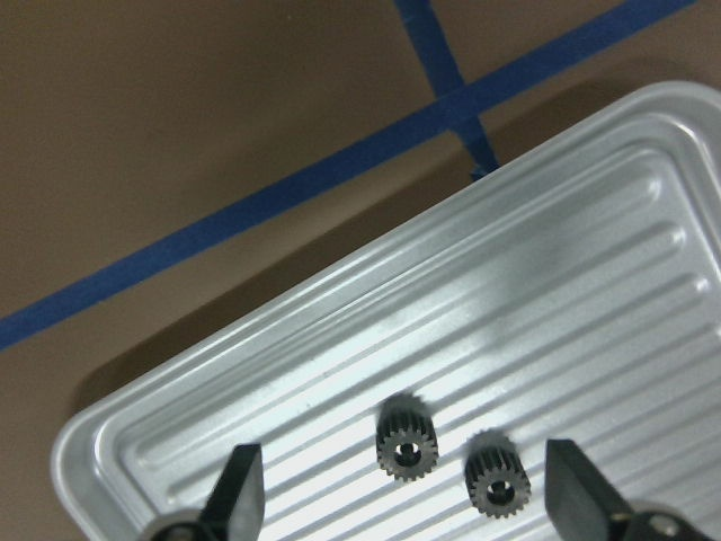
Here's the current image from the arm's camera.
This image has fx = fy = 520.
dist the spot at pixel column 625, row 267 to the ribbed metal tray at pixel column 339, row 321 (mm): 98
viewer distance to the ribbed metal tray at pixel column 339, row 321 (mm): 182
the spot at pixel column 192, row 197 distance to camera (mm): 176
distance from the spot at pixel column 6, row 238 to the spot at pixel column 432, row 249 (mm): 147
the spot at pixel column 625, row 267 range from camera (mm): 176
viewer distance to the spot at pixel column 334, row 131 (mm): 170
